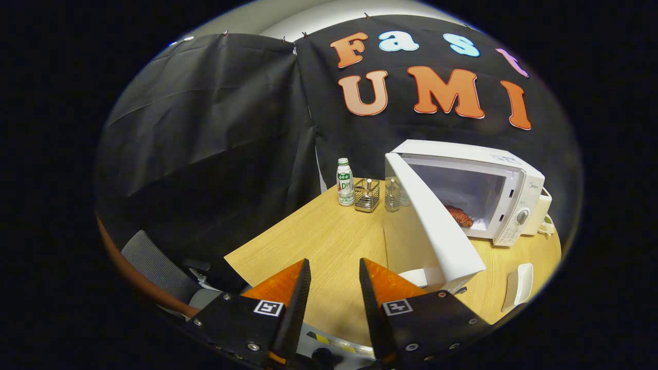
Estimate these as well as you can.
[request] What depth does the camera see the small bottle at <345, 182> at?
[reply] 62.2 centimeters.
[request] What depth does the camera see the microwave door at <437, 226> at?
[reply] 12.9 centimeters.
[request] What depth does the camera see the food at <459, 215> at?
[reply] 35.6 centimeters.
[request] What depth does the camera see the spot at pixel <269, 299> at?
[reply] 7.5 centimeters.
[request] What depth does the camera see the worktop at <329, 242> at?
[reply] 45.7 centimeters.
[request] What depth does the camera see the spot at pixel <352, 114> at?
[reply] 87.8 centimeters.
